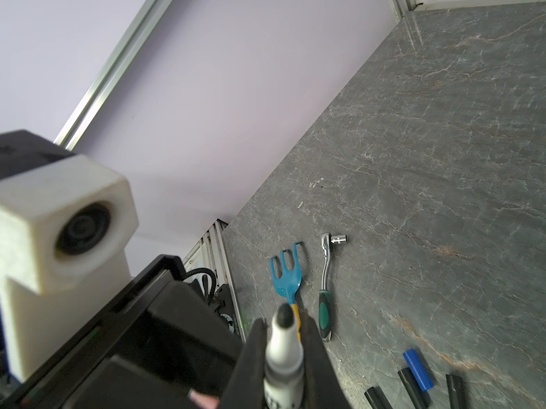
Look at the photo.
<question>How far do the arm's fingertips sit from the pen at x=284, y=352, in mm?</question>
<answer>31</answer>
